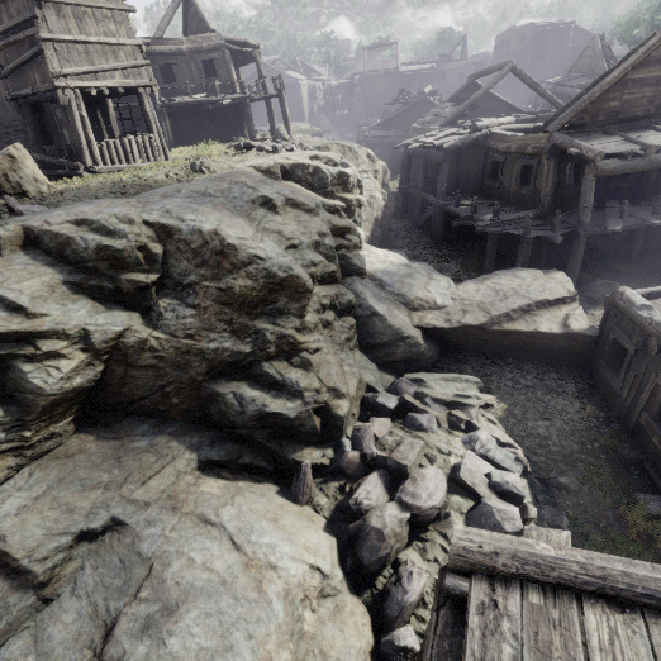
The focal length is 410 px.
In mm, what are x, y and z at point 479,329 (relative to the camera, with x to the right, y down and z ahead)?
(4530, -47, 12862)

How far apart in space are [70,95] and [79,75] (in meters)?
0.76

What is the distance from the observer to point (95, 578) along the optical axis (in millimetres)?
6722

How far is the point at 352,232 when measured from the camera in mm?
14226

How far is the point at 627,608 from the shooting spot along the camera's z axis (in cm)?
356

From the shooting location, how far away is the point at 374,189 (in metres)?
19.7

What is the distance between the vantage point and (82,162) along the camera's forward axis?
13.2 m

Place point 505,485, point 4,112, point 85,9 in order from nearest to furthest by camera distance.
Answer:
point 505,485 → point 85,9 → point 4,112

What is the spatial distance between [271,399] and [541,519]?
6153 millimetres

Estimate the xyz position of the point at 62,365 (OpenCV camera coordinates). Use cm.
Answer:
(-480, 62, 695)

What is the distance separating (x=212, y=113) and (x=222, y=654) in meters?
25.3

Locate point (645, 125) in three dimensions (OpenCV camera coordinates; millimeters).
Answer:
(12885, -8462, 17334)

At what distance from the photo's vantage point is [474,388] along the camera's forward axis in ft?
40.6

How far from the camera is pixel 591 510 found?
30.7 feet

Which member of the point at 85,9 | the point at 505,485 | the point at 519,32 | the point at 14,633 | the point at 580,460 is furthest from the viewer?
the point at 519,32

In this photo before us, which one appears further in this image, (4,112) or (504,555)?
(4,112)

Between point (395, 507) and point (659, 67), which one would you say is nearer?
point (395, 507)

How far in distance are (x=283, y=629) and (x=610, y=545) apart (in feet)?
22.3

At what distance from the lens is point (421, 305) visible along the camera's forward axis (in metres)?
13.7

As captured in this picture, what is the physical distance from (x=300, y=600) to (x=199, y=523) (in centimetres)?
227

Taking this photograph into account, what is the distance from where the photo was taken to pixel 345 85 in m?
74.5

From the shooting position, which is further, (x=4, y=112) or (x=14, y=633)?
(x=4, y=112)

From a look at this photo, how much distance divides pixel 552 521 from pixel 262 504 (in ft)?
20.0
